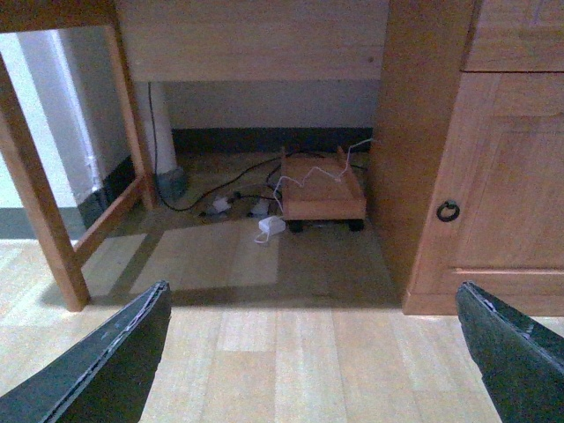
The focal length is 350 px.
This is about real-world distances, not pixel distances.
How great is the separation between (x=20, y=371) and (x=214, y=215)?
0.658m

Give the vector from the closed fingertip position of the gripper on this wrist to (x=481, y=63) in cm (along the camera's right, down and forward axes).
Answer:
(29.2, -25.1, 42.3)

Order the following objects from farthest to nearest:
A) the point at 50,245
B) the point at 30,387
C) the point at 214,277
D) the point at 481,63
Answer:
the point at 214,277, the point at 50,245, the point at 481,63, the point at 30,387

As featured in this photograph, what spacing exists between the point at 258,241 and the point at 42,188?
0.567 m

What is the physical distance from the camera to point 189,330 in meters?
0.778

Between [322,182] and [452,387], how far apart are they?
74.7cm

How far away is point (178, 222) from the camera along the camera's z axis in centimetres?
115.7

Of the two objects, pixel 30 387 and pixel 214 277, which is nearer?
pixel 30 387

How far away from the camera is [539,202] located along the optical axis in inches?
25.08

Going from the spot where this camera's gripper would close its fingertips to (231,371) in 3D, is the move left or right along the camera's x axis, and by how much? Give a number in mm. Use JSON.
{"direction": "left", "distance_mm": 109}

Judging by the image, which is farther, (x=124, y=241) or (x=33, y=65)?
(x=124, y=241)

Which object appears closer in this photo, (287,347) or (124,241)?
(287,347)

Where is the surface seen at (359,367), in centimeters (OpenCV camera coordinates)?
(15.3, 30.1, 69.5)

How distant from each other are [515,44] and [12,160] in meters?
0.855

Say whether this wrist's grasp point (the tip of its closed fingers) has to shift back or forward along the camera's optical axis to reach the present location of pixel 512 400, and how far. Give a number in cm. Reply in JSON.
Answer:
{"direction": "back", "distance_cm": 2.1}

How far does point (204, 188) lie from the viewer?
1377 millimetres

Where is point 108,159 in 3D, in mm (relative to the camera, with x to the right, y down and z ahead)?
(-545, -175, 1096)

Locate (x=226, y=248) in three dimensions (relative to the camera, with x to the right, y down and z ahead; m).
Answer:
(-0.165, 0.098, 1.034)

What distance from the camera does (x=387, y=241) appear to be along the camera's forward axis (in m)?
0.909

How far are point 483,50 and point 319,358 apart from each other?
0.613 meters

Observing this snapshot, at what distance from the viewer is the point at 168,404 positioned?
2.079 feet

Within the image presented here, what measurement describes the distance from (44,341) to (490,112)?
3.177 ft

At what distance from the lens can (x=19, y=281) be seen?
0.903 m

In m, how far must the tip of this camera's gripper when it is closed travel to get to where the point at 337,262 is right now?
0.897

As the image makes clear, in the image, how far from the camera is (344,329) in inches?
30.64

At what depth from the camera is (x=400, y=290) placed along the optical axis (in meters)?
0.814

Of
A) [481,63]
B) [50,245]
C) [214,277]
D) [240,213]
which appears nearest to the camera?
[481,63]
